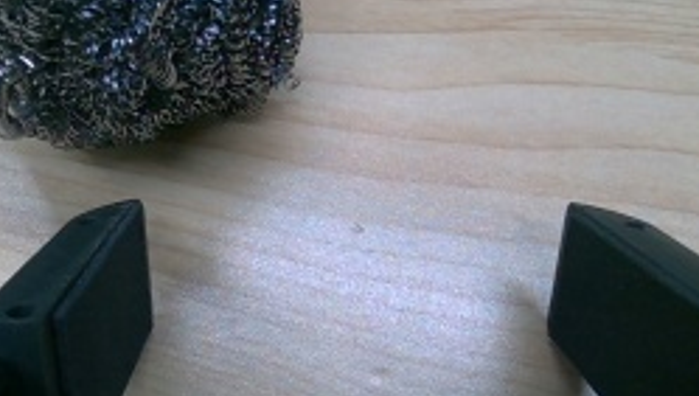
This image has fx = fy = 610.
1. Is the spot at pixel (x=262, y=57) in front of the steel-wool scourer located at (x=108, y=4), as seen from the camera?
No.
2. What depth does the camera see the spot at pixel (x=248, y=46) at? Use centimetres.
About 10.3 centimetres.
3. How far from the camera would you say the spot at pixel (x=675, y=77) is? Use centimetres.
About 14.1 centimetres.
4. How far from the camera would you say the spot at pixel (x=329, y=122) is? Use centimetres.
About 12.7 centimetres.
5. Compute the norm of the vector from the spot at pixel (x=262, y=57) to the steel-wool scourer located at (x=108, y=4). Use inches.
About 1.2 inches.
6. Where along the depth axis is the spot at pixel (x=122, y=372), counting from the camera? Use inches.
About 3.1 inches.
